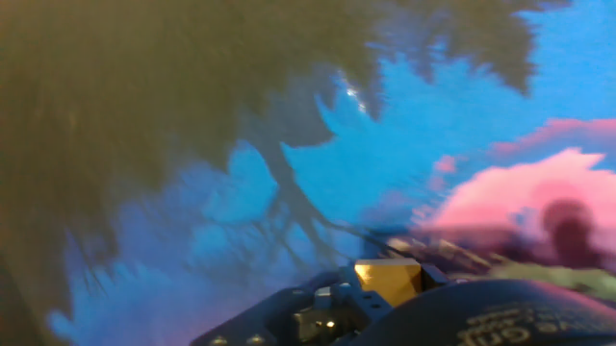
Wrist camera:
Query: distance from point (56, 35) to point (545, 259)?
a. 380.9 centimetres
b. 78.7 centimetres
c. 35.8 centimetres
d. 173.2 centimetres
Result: c
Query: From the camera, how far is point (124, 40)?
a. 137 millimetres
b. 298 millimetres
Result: b
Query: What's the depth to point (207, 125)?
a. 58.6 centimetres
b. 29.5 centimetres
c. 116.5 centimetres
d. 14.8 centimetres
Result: b
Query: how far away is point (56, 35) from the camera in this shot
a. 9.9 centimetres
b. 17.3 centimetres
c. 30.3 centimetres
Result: c
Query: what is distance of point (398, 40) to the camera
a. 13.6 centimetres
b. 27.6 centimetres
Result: b
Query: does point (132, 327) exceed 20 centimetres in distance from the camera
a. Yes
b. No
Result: a
